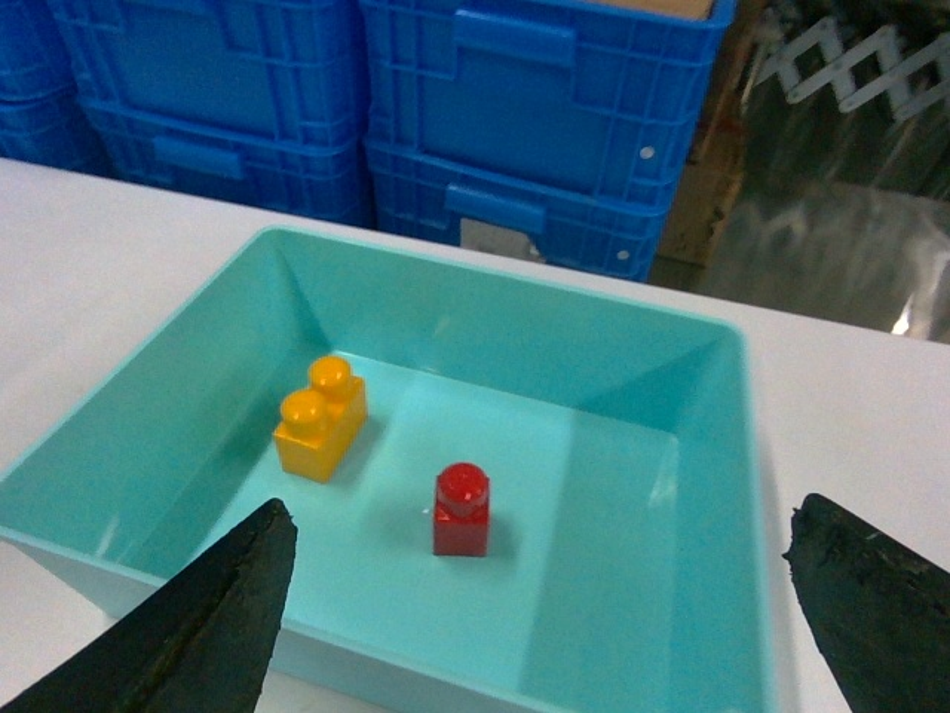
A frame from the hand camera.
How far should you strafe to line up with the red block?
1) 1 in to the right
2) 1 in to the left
2)
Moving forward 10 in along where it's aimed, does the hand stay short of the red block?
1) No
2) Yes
1)
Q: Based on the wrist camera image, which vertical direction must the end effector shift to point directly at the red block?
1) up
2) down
2)
